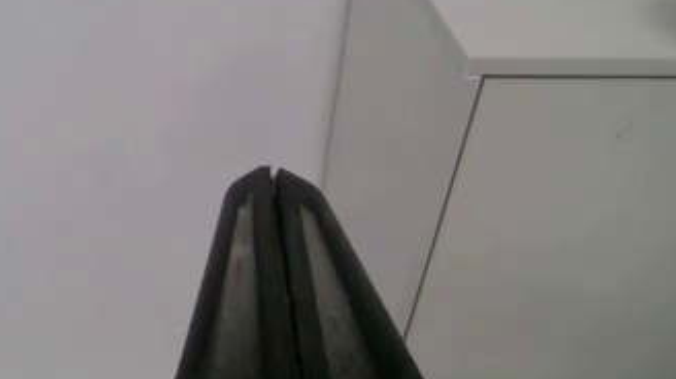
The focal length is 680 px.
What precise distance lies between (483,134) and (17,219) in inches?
21.20

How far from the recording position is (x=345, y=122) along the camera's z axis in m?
0.612

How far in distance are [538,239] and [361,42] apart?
225 mm

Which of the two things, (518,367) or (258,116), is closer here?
(518,367)

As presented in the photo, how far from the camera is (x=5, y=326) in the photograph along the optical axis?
2.577ft

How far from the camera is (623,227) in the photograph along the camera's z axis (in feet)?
1.377

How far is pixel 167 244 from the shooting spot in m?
0.742

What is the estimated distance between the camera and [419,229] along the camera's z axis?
41.6 centimetres

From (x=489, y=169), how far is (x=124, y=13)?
36.5cm

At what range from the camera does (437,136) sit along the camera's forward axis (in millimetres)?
385

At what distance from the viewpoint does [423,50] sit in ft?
1.338

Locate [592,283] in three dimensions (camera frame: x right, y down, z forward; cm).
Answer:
(15.3, 5.8, 44.7)

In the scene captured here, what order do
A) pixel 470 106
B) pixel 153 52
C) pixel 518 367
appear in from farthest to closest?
pixel 153 52 > pixel 518 367 > pixel 470 106

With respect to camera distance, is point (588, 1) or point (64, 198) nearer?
point (588, 1)

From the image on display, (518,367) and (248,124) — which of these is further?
(248,124)

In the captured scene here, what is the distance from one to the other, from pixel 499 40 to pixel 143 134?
40.4cm

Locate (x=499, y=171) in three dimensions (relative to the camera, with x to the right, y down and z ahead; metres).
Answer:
(0.081, -0.008, 0.370)

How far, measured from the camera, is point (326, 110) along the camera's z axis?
668 mm

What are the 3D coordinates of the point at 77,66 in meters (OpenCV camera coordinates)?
(-0.241, -0.114, 0.598)

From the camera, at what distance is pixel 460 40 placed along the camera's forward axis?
0.349 meters

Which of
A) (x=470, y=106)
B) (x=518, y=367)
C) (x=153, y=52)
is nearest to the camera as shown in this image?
(x=470, y=106)

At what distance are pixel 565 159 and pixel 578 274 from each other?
0.096m

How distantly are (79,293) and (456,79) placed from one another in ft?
1.901
